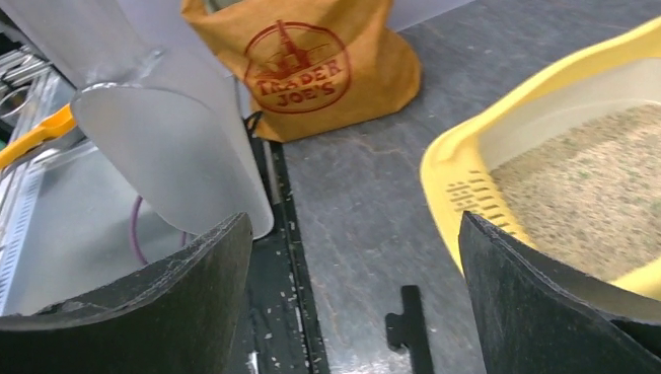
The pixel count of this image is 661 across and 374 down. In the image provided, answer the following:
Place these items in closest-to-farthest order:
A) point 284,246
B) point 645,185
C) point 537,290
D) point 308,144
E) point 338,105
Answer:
point 537,290 → point 645,185 → point 284,246 → point 338,105 → point 308,144

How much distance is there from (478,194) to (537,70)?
1.015 feet

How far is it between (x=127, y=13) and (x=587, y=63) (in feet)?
2.39

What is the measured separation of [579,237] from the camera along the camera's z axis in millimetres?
473

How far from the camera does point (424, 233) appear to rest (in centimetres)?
55.2

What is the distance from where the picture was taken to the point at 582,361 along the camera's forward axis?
0.07 metres

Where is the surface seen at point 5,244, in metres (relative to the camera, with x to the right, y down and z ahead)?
(-0.579, 0.102, 0.819)

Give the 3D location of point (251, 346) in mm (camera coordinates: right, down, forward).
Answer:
(-94, 192, 541)

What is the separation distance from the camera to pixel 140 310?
78 mm

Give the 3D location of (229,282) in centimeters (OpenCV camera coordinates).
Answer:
(-2.8, 2.7, 12.8)

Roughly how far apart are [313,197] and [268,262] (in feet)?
0.37

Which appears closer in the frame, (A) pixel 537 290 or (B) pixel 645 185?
(A) pixel 537 290

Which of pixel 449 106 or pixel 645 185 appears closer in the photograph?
pixel 645 185

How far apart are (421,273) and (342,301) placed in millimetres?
103

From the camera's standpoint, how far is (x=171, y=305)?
3.54 inches

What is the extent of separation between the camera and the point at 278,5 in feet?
1.91

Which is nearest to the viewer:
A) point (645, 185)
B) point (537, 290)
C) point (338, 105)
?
point (537, 290)

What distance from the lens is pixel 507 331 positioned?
10.1 centimetres

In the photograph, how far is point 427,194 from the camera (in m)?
0.48

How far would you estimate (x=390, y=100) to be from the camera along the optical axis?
663mm

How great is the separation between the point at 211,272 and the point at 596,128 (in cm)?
57.4

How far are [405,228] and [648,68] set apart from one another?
353mm
